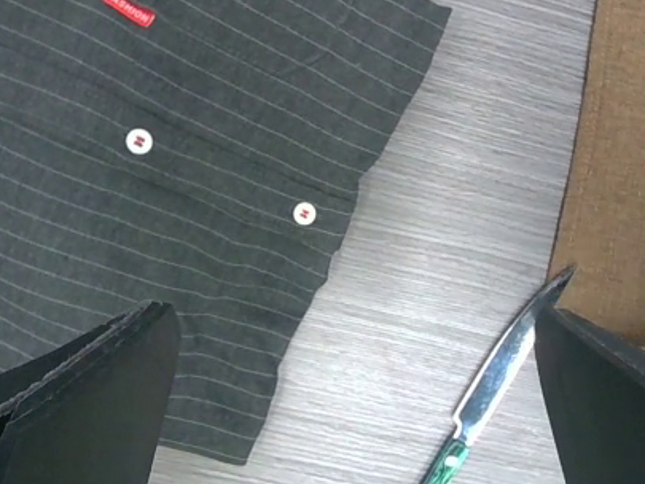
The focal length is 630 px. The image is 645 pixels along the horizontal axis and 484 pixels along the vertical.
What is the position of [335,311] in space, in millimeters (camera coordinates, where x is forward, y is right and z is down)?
(355, 8, 39)

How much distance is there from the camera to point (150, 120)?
0.29m

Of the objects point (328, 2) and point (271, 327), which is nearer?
point (328, 2)

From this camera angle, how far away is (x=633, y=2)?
344 millimetres

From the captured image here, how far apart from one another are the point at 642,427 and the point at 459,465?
285mm

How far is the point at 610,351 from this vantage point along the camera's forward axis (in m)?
0.11

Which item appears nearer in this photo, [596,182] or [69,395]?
[69,395]

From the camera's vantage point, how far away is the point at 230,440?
1.097 ft

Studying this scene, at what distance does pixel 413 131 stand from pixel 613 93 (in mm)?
119

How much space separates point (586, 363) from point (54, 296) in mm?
262

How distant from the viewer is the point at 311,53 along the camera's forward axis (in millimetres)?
297

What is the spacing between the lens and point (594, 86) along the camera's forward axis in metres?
0.35

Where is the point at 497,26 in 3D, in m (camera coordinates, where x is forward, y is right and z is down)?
(0.346, 0.099, -0.122)

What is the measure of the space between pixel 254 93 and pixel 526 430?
24.4 cm

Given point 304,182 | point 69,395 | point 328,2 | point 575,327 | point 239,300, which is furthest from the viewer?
point 239,300

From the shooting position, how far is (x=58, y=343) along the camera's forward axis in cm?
31.4

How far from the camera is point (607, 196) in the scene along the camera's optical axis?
1.151 feet

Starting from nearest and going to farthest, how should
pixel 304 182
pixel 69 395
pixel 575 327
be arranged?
pixel 69 395, pixel 575 327, pixel 304 182

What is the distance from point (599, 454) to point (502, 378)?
258mm

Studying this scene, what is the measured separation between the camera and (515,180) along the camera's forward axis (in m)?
0.35

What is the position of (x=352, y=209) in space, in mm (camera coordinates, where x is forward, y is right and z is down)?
(327, 16, -17)

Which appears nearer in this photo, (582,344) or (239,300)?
(582,344)

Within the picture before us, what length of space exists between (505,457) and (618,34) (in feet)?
0.83
